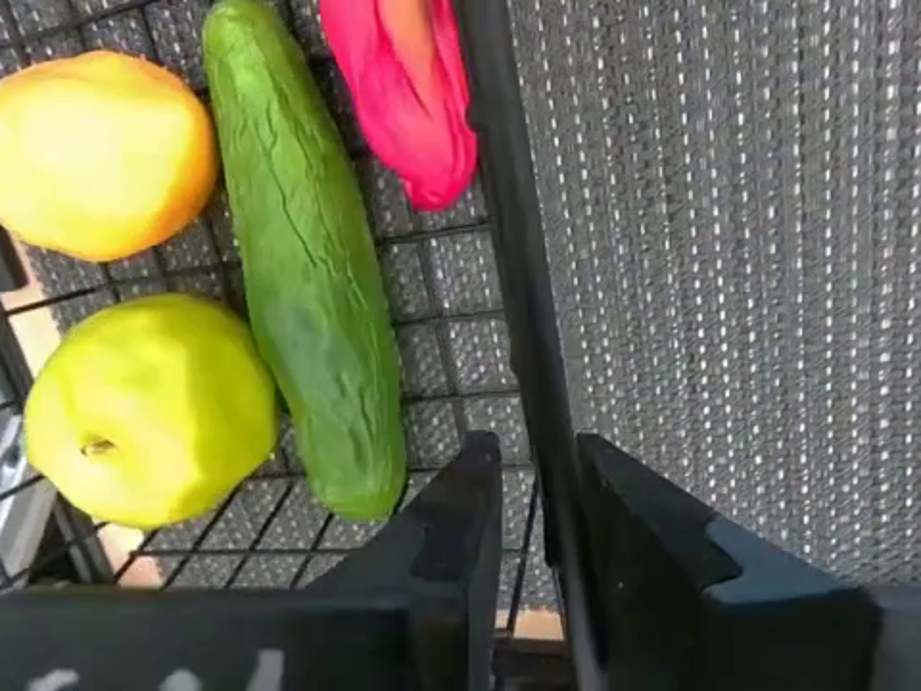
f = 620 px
(1) Please determine the vector pointing from the gripper's fingertips to the ribbed red-orange pepper, with components in inches along the camera axes (x right, y up, z backward).
Solution: (-1.3, 3.8, -1.8)
(2) Could you work out the 3D offset from the gripper's fingertips to the green cucumber? Three numbers please, in inches, along the camera axes: x right, y up, z backward.
Solution: (-2.3, 1.3, -2.6)
